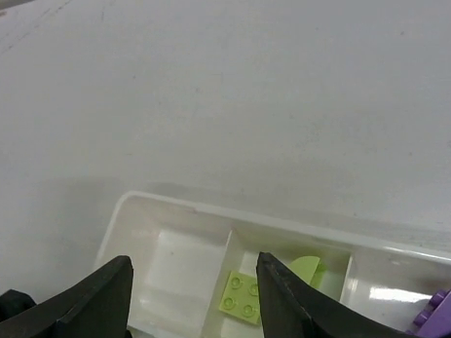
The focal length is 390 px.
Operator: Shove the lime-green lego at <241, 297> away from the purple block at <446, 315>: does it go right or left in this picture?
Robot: left
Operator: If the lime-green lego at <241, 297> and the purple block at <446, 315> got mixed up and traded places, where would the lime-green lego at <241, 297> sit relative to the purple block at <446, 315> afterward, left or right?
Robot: right
